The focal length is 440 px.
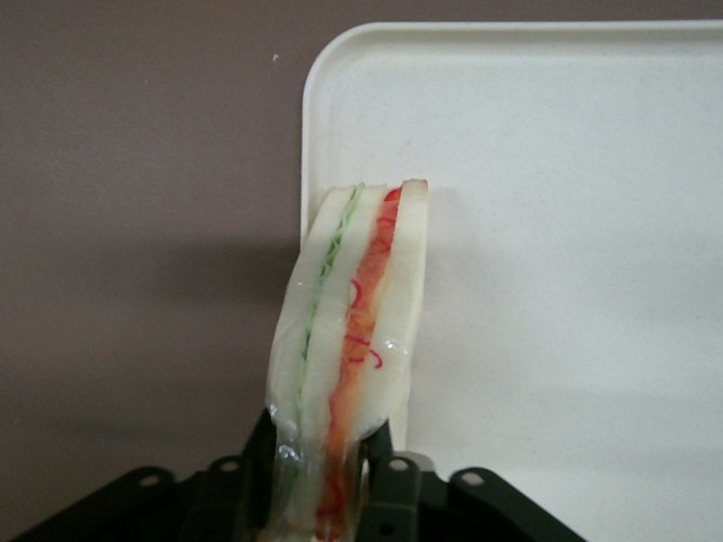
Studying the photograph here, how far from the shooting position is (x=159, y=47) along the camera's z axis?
21.6 centimetres

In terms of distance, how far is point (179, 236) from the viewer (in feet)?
0.75

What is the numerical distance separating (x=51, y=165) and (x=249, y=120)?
0.11 metres

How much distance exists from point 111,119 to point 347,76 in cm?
12.4

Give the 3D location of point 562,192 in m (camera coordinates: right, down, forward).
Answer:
(0.092, -0.039, 0.204)

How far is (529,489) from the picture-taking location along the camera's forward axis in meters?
0.22

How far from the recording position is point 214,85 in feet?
0.71

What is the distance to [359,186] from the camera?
0.20 m

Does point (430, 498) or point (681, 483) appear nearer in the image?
point (430, 498)

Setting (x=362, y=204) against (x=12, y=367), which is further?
(x=12, y=367)

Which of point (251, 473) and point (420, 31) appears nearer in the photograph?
point (251, 473)

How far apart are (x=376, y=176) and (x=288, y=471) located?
0.452 ft

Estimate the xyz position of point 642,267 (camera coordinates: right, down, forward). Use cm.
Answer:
(13.0, -0.5, 20.4)

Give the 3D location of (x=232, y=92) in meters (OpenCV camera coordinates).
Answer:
(-0.065, -0.091, 0.215)

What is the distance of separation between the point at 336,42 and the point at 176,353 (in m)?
0.18

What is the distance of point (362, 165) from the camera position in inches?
8.32

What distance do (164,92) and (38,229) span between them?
103 millimetres

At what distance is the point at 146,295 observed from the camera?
0.23 meters

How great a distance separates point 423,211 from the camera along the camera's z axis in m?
0.18

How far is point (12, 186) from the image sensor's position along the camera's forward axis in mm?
234

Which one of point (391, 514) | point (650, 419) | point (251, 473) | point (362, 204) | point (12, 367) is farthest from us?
point (12, 367)

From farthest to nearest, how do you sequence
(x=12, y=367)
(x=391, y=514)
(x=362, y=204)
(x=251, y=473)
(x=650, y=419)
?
(x=12, y=367) > (x=650, y=419) > (x=362, y=204) > (x=251, y=473) > (x=391, y=514)

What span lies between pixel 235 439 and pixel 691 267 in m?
0.24
